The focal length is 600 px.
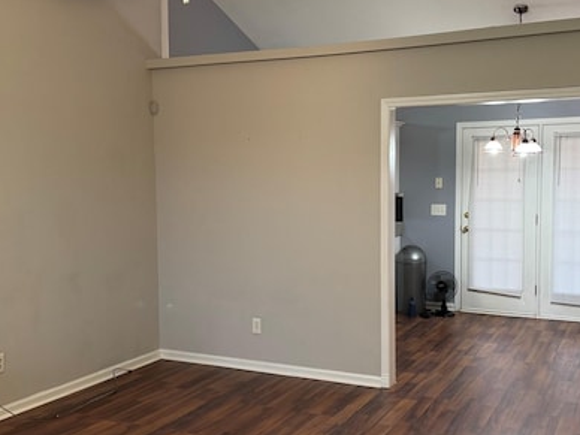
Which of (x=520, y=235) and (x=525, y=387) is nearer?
(x=525, y=387)

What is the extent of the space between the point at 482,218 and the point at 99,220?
4.01m

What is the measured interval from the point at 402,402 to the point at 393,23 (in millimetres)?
3555

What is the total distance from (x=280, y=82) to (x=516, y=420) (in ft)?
9.29

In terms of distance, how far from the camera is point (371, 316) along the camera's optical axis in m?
4.30

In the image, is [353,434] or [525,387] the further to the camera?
[525,387]

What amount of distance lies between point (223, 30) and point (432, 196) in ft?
9.49

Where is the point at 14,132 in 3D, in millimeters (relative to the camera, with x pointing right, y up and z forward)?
(-1733, 537, 3957)

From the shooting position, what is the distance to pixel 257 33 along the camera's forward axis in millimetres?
6357

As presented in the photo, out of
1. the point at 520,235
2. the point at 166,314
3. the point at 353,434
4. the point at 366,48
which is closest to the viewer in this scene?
the point at 353,434

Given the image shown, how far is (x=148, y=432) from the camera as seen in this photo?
3.65 meters

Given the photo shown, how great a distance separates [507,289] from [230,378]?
3.37m

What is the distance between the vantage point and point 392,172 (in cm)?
421

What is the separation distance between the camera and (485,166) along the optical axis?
21.2ft

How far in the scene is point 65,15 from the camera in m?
4.29

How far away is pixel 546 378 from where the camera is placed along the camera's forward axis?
4360 millimetres

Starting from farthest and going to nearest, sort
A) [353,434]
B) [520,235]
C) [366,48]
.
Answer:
[520,235] > [366,48] > [353,434]

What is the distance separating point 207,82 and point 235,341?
6.74 ft

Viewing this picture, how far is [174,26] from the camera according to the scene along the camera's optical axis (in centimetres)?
534

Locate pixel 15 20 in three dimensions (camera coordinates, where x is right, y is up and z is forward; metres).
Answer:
(-1.72, 1.24, 3.96)

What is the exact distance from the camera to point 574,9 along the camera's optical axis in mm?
5055

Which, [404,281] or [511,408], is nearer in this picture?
[511,408]

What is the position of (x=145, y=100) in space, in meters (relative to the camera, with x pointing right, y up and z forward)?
(-1.15, 0.94, 4.97)
